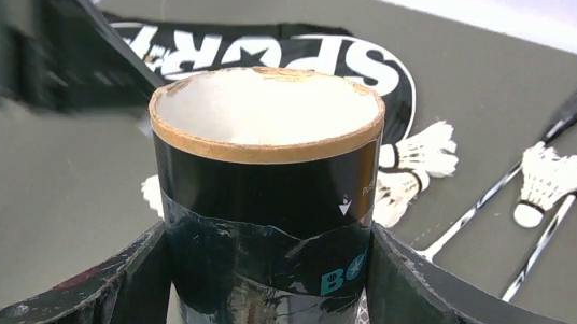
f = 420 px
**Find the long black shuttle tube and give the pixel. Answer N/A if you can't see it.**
(267, 181)

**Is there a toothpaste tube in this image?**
no

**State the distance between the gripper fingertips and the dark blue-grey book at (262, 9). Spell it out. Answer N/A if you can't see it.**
N/A

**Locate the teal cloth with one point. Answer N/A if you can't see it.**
N/A

